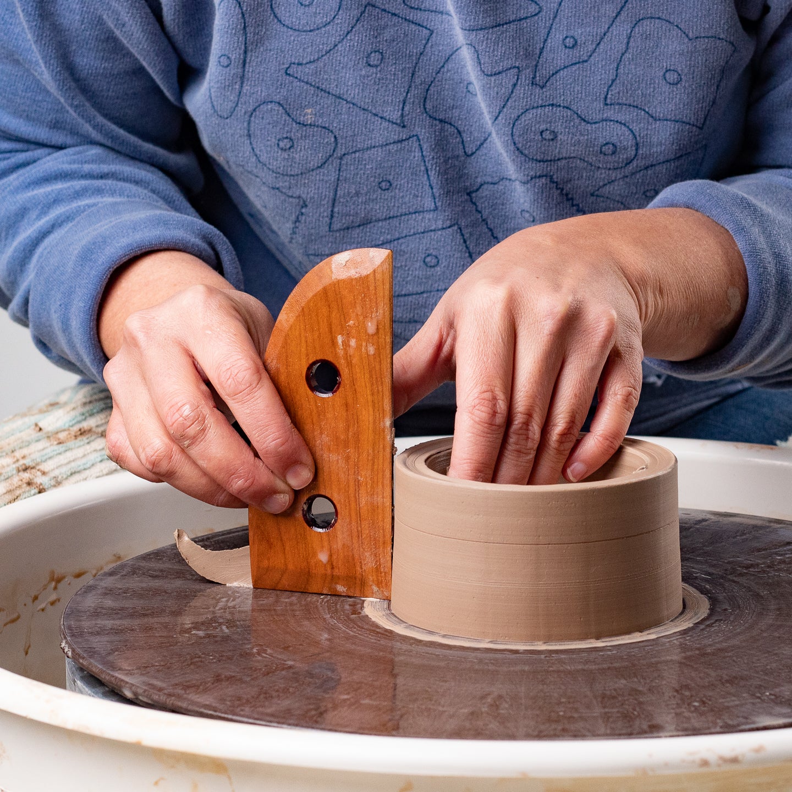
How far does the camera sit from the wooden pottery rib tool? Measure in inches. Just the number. 23.7
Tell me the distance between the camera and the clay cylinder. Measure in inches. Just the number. 20.9
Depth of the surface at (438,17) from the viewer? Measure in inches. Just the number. 31.3
